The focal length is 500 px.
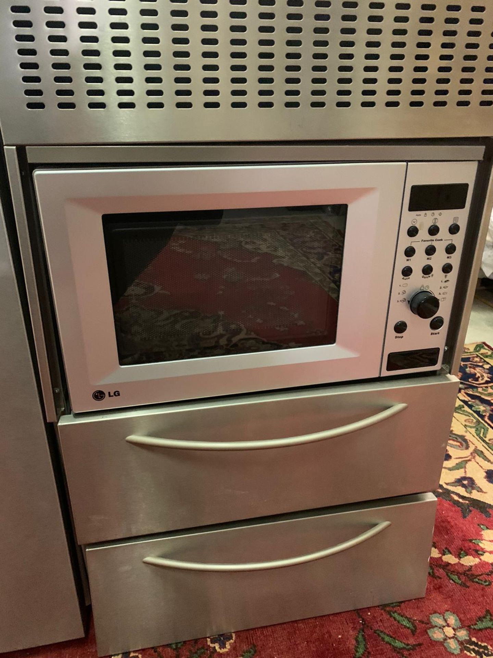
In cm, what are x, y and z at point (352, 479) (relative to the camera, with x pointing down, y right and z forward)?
(26, 18, 87)

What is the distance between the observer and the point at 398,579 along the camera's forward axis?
99cm

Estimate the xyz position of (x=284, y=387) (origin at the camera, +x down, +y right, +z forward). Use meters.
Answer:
(0.09, 0.06, 0.79)

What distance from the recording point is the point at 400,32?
2.08 ft

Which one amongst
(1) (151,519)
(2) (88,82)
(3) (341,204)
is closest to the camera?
(2) (88,82)

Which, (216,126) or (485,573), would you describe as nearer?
(216,126)

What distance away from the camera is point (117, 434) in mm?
746

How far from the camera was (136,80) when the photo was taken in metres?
0.58

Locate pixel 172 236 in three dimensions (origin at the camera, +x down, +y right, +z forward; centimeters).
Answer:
(-12, -10, 67)

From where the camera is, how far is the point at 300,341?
0.78 meters

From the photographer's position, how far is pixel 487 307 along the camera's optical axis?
7.75ft

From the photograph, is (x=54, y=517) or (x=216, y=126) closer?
(x=216, y=126)

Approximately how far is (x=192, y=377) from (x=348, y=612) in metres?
0.62

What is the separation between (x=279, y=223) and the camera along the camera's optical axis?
698 millimetres

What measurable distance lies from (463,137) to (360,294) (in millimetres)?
259

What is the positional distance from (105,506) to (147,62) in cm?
63

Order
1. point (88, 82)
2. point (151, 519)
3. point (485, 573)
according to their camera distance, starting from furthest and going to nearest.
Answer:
point (485, 573), point (151, 519), point (88, 82)

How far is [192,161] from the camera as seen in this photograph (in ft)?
2.08

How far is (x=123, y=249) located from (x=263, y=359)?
262 mm

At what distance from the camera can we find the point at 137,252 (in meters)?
0.67

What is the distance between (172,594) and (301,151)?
763 mm

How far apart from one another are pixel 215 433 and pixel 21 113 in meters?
0.50

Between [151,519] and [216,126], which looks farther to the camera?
[151,519]
